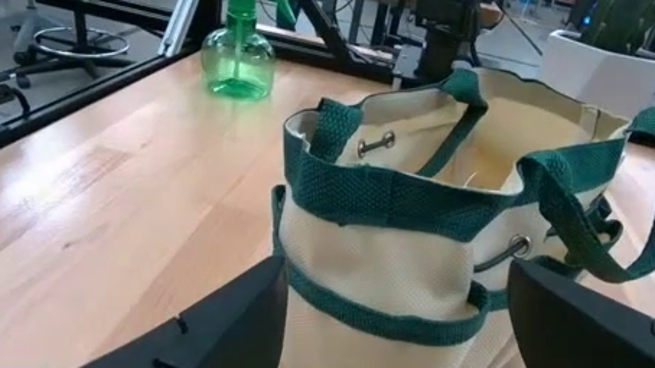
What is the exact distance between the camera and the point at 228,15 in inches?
21.45

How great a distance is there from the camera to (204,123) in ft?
1.625

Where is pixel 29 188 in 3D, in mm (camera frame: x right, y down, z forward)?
(-216, 4, 354)

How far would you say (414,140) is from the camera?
262 millimetres

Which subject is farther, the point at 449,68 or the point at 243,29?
the point at 449,68

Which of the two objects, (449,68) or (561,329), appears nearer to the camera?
(561,329)

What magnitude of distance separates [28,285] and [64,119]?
23.2 cm

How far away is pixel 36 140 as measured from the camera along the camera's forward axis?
0.415m

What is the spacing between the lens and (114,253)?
12.06 inches

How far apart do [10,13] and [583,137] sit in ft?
13.016

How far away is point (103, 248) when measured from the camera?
12.16 inches

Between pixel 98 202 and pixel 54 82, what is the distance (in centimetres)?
243.6

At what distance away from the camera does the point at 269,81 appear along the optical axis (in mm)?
583

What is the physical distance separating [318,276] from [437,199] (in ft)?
0.162

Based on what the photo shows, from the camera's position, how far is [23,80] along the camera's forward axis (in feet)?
7.982

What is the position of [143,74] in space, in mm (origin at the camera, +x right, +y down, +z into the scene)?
(-226, -135, 600)

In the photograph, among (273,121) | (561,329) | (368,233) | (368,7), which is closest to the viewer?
(561,329)

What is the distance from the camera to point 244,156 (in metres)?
0.445

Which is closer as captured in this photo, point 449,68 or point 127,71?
point 127,71

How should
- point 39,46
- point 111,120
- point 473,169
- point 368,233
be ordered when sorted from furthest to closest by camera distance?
point 39,46 > point 111,120 > point 473,169 > point 368,233

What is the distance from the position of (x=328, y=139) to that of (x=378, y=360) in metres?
0.087

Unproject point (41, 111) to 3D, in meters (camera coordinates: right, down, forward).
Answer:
(-0.267, -0.067, 0.457)

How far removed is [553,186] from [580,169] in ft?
0.089
